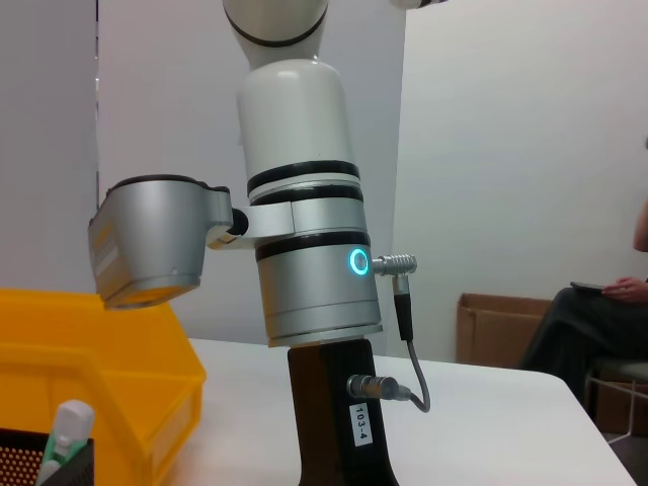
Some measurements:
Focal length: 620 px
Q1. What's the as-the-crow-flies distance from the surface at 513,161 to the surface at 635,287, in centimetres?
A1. I'd say 75.7 cm.

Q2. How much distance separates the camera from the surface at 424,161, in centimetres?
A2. Looks like 256.0 cm.

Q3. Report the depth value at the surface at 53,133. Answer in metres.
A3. About 0.715 m.

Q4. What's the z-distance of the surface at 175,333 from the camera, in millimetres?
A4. Depth: 497 mm.

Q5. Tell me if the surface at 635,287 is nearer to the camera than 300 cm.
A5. yes

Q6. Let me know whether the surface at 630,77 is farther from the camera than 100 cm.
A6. yes

